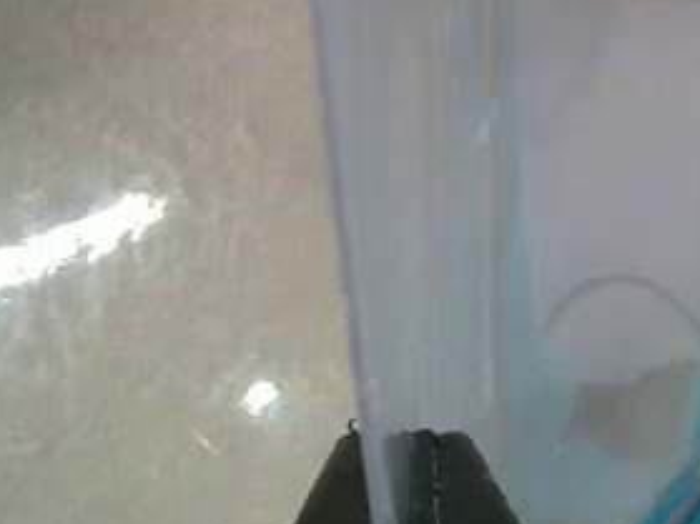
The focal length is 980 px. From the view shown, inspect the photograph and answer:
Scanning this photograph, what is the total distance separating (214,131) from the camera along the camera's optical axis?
0.419 feet

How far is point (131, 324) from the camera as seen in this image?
132mm

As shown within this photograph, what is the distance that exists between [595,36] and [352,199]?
0.246 ft

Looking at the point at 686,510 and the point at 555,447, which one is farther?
the point at 686,510

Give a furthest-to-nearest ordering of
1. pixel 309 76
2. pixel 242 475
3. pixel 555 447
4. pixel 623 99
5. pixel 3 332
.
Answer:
pixel 555 447 > pixel 623 99 > pixel 242 475 > pixel 309 76 > pixel 3 332

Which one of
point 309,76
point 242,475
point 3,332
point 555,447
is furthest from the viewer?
point 555,447

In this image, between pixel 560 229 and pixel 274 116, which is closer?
pixel 274 116

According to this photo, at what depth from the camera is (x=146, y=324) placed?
0.438 feet

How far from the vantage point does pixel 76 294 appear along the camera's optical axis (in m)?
0.12

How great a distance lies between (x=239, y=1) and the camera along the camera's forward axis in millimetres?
122

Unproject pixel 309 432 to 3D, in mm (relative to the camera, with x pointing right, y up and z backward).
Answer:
(-7, -29, -176)

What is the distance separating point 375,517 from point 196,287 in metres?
0.06

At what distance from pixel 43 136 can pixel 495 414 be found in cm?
15.0

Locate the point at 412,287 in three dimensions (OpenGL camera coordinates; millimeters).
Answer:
(12, -4, -180)

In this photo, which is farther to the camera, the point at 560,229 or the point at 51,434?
the point at 560,229

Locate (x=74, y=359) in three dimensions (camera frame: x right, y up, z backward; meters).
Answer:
(-0.034, -0.012, -0.126)

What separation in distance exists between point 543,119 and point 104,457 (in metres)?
0.11

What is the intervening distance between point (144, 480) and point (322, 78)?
63mm

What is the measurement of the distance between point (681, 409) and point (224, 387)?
25.3cm

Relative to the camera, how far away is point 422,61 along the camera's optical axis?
0.15m

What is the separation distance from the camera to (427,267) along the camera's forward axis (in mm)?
182

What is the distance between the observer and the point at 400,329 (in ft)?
0.60

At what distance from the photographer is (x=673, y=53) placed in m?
0.23
